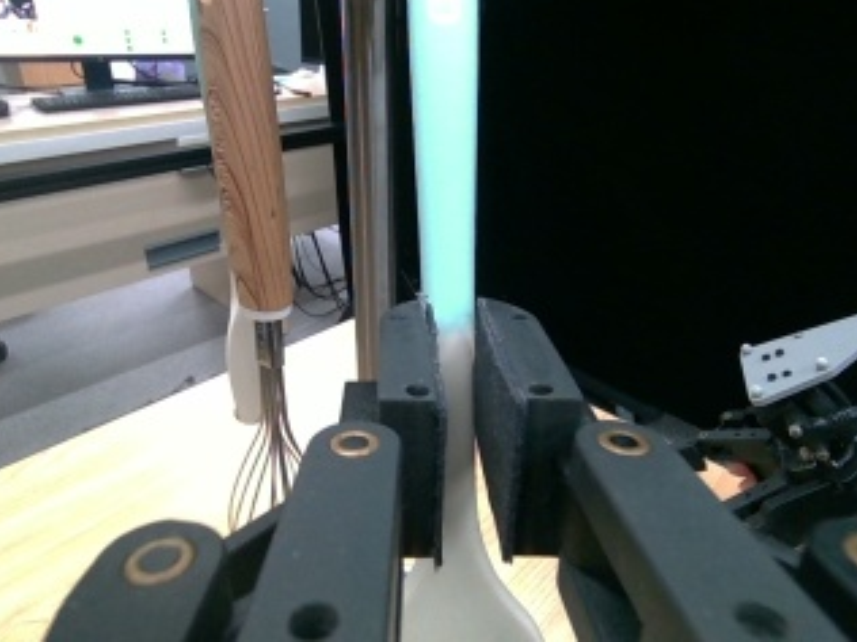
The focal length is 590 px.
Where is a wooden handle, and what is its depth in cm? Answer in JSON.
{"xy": [231, 23], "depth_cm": 14.6}
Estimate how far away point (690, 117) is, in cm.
99.3
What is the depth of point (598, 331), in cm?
131.8
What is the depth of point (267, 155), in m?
0.165
